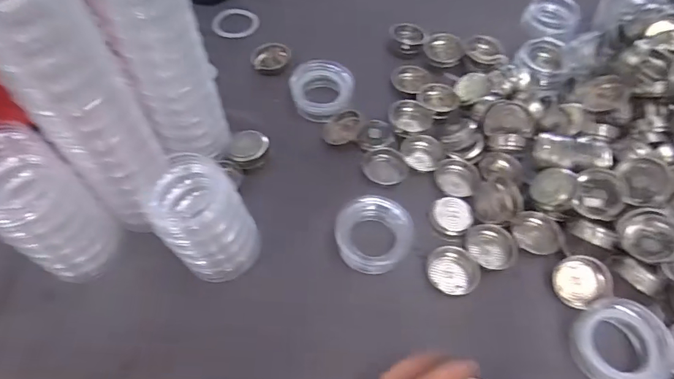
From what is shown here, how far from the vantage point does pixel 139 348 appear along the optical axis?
0.385 metres

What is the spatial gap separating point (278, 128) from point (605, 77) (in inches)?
13.94

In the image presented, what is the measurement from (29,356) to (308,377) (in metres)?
0.235

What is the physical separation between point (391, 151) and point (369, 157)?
24 mm

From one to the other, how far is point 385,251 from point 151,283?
21.7 centimetres

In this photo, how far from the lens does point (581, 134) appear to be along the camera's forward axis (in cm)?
45.8

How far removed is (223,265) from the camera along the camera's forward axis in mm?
391

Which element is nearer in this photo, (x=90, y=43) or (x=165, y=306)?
(x=90, y=43)

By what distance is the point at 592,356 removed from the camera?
361 mm

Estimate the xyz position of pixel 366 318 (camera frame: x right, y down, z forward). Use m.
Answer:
(0.026, 0.113, 0.387)

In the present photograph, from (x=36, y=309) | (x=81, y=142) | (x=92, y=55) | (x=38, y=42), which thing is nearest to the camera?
(x=38, y=42)

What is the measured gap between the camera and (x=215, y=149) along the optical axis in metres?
0.462

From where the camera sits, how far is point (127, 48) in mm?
351

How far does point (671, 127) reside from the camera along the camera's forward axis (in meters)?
0.440

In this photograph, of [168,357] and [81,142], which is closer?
[81,142]

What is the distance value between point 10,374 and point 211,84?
11.68 inches

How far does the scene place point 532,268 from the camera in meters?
0.406

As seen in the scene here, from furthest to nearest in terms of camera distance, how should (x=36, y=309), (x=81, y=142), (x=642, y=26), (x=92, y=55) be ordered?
1. (x=642, y=26)
2. (x=36, y=309)
3. (x=81, y=142)
4. (x=92, y=55)

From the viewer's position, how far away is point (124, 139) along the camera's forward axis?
34.9 cm

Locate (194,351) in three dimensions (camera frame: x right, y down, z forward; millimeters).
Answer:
(-125, 142, 386)

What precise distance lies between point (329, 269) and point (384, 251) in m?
0.053

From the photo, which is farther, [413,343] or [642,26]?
[642,26]

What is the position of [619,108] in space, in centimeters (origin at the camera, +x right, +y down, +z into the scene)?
(29.4, -8.4, 45.8)
